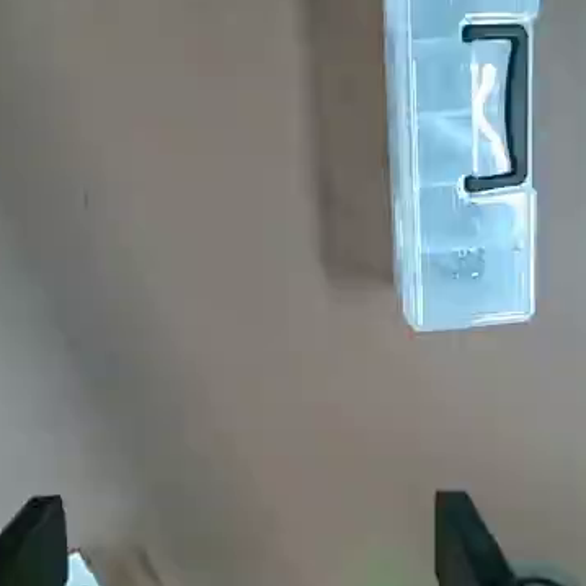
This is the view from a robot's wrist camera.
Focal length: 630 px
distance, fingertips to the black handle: 42 cm
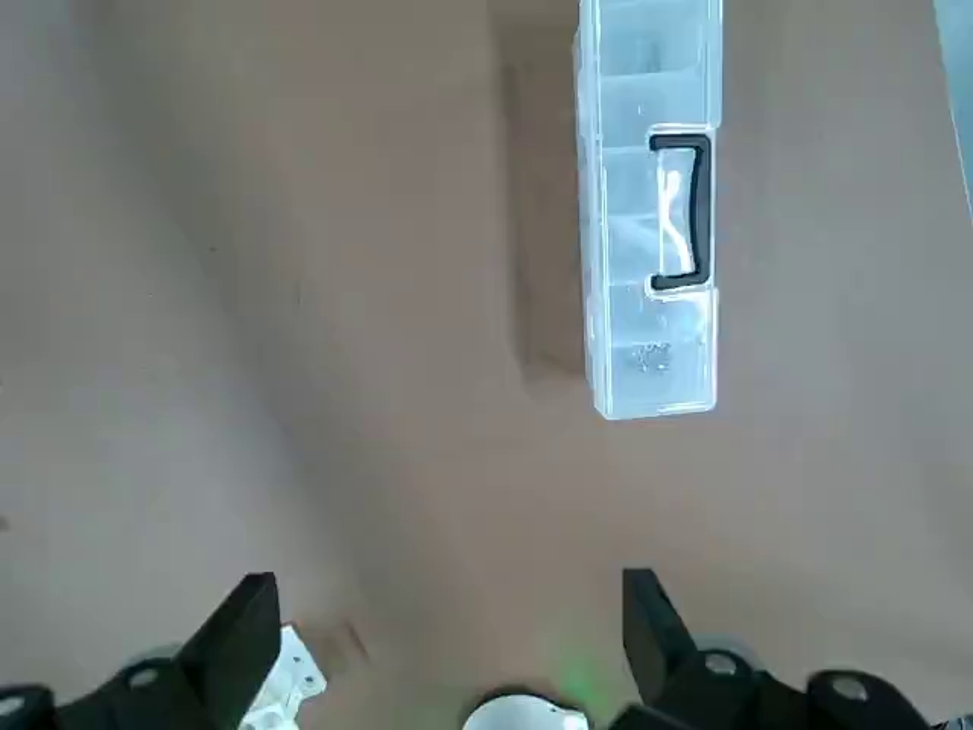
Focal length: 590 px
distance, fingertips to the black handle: 43 cm
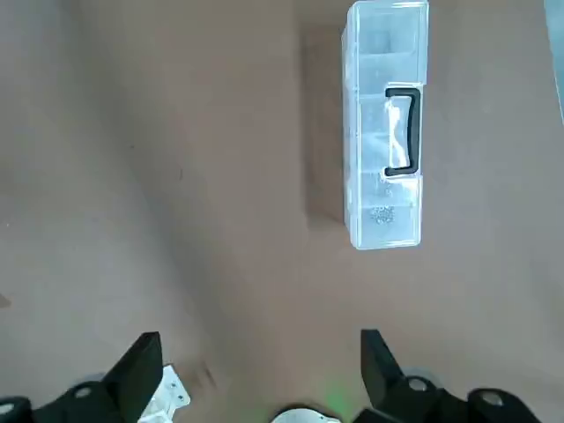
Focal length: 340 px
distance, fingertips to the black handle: 44 cm
